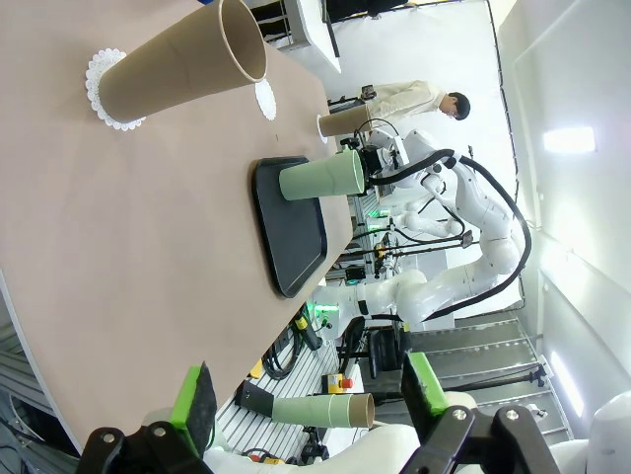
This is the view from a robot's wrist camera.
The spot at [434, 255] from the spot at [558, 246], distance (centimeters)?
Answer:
182.1 centimeters
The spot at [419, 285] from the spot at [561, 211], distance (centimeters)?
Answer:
310.2 centimeters
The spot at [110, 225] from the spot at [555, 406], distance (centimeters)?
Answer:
456.9 centimeters
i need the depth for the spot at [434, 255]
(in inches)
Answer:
108.0 inches
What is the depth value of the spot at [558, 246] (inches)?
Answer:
130.1 inches
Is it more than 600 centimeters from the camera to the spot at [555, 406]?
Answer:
no
